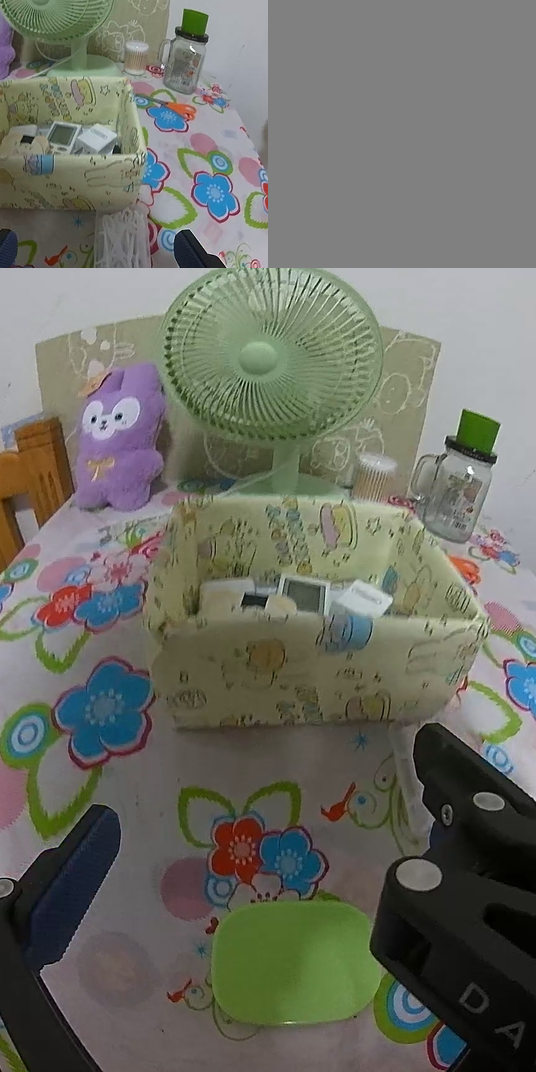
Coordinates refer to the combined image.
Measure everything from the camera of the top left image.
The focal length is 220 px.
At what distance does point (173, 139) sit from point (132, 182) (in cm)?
17.5

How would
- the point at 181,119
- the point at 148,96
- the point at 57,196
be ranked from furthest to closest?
the point at 148,96
the point at 181,119
the point at 57,196

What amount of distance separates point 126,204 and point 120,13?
0.468 m

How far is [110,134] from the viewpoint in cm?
30.7

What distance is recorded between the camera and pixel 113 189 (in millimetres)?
213

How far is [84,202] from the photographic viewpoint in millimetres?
224

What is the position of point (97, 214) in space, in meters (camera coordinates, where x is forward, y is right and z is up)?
(0.245, -0.041, -0.095)

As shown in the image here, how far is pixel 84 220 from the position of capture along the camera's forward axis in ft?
0.779

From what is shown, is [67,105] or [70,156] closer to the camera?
[70,156]

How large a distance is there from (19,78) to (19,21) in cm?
19.6

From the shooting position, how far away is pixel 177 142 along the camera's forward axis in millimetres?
363

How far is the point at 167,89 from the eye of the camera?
49.5cm

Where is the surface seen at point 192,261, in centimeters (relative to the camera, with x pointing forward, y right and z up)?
(8.6, 2.9, -5.6)

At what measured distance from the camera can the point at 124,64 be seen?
1.733 ft

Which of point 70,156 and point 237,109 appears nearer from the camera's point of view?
point 70,156

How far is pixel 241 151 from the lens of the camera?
1.233 feet

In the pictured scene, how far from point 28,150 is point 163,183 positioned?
0.184 meters
